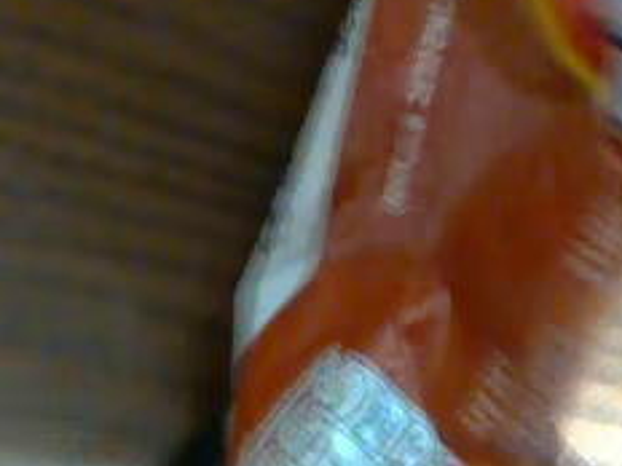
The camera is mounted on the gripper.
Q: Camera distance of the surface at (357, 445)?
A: Approx. 2.8 in.
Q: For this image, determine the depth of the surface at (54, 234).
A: Approx. 3.2 in.
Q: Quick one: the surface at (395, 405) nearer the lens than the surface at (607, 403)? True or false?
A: True.
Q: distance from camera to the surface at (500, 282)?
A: Approx. 2.8 in.
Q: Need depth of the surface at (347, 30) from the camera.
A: Approx. 3.1 in.
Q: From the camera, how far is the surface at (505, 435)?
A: Approx. 2.8 in.
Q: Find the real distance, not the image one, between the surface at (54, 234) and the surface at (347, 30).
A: Approx. 1.3 in.
